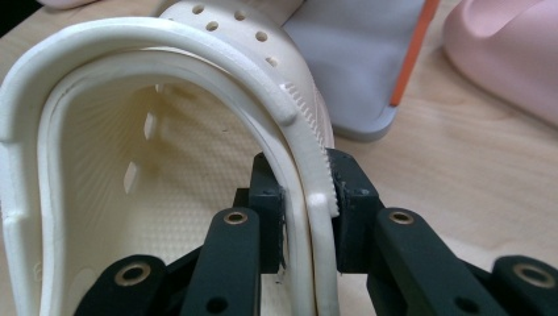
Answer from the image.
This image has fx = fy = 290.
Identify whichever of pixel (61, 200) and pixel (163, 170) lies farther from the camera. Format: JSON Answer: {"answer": "pixel (163, 170)"}
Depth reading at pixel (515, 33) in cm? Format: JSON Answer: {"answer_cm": 19}
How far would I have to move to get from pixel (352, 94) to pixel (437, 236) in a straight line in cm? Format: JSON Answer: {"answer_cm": 18}
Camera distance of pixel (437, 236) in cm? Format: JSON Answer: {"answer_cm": 6}
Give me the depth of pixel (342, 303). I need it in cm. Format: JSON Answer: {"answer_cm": 17}
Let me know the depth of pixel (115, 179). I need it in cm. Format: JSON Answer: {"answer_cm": 14}
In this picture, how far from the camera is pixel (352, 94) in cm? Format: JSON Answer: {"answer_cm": 23}
